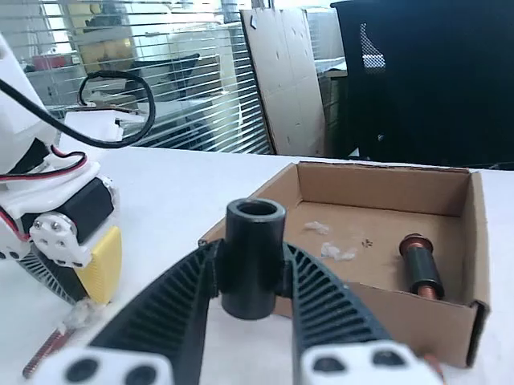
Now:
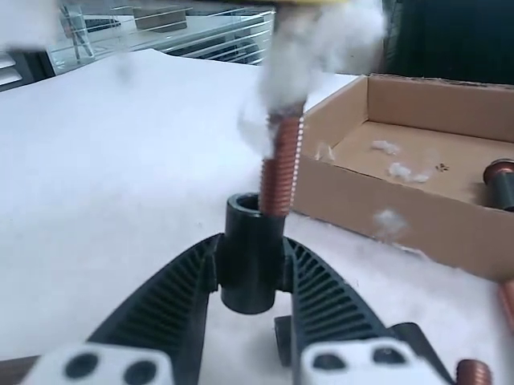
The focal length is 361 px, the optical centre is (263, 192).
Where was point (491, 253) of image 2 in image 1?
[401, 331]
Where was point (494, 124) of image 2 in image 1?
[407, 199]
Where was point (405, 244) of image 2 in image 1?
hidden
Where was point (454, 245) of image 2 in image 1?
hidden
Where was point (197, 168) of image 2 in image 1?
[144, 264]
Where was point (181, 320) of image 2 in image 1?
on the gripper
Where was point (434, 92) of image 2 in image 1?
[353, 175]
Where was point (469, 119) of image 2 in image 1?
[386, 196]
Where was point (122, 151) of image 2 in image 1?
hidden
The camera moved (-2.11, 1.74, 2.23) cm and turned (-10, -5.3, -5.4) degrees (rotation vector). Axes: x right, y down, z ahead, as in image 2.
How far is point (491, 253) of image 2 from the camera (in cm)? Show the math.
Same point in image 1: (401, 331)
Lens distortion: small
With the camera's turn undone = (401, 331) rotated by (10, 5.3, 5.4) degrees = (421, 280)
Disparity in x = 421 - 491 = -70 px
Pixels from centre = 421 - 263 = 158 px
Depth = (focal length · move right - pixels from centre · move ahead) / disparity = (361 · (-2.11) - 158 · 2.23) / (-70) = (-761.71 - 352.34) / (-70) = -1114.05 / (-70) = 15.9 cm
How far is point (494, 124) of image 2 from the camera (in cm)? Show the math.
Same point in image 1: (407, 199)
Lens distortion: small
With the camera's turn undone = (407, 199) rotated by (10, 5.3, 5.4) degrees = (450, 150)
Disparity in x = 450 - 494 = -44 px
Pixels from centre = 450 - 263 = 187 px
Depth = (focal length · move right - pixels from centre · move ahead) / disparity = (361 · (-2.11) - 187 · 2.23) / (-44) = (-761.71 - 417.01) / (-44) = -1178.72 / (-44) = 26.8 cm
